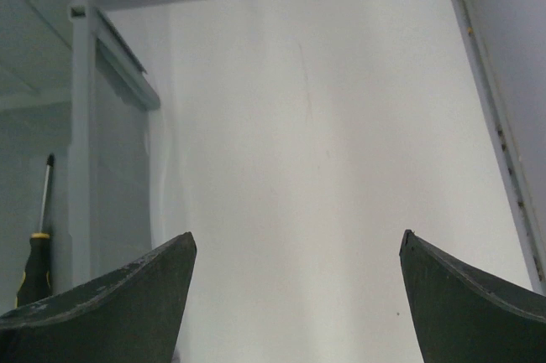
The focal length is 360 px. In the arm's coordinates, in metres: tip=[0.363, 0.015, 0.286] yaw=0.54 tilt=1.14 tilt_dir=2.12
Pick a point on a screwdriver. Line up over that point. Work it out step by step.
Screwdriver: pixel (36, 264)
Spot straight below the gripper: (302, 274)
Offset right in the image ~ -0.294 m
Offset up in the image ~ 0.008 m
Image right, in the arm's axes = (cos(yaw), sin(yaw)) = (cos(0.54), sin(0.54)) = (0.858, 0.514)
Image up, in the arm's axes = (-sin(yaw), cos(yaw)) = (-0.514, 0.858)
Move = offset right * image right + offset up * image up = -0.294 * (0.858, 0.514) + 0.008 * (-0.514, 0.858) = (-0.256, -0.144) m
Target = tip + move = (0.363, 0.015) + (-0.256, -0.144) = (0.107, -0.129) m
Distance to move = sqrt((-0.256)**2 + (-0.144)**2) = 0.294 m
Lined up to begin with (within 0.02 m)? 0.294 >= 0.02, so no
